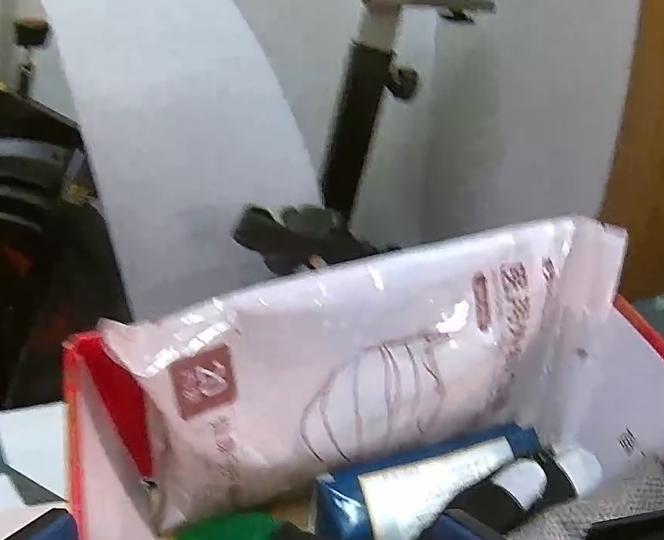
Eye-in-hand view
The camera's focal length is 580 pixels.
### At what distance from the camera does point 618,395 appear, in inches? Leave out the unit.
12.2

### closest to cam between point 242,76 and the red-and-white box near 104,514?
red-and-white box near 104,514

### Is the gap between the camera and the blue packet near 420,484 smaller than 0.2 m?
no

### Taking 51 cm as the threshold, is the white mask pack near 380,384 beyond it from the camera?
no

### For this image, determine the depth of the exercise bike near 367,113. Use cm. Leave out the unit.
84.9

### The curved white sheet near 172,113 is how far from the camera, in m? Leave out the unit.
0.756

